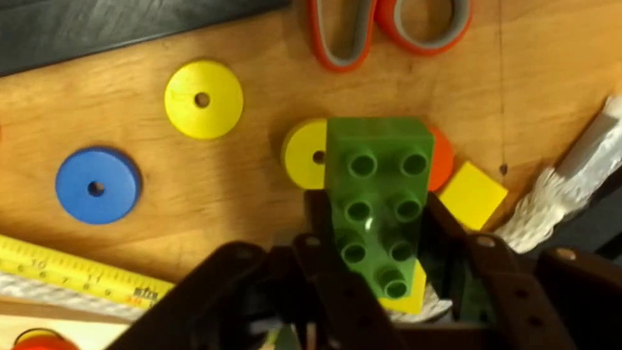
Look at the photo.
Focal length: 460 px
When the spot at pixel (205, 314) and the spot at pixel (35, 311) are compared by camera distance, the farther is the spot at pixel (35, 311).
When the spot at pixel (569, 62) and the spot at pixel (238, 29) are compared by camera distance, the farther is the spot at pixel (569, 62).
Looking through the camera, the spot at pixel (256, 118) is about 23.2cm away.
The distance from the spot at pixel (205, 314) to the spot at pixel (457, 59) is 19.8cm.
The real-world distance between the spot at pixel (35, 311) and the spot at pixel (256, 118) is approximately 14.6cm.
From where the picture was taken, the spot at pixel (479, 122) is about 25.6cm away.
